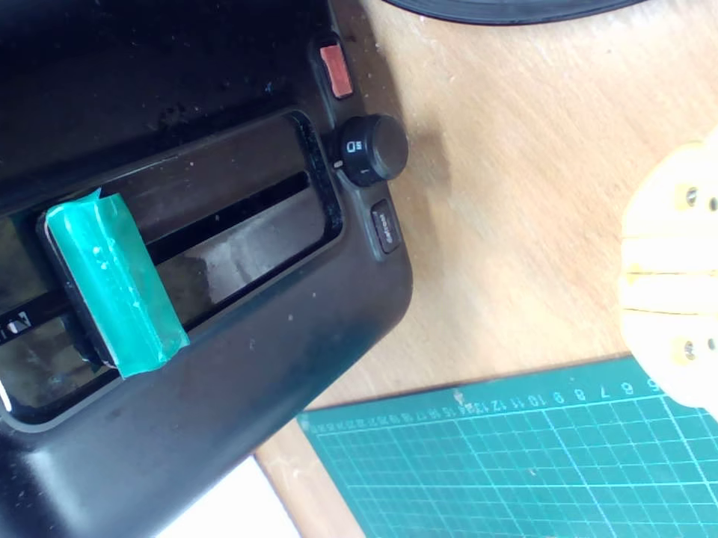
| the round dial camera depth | 26.6 cm |
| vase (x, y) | can't see any vase |
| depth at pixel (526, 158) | 28.5 cm |
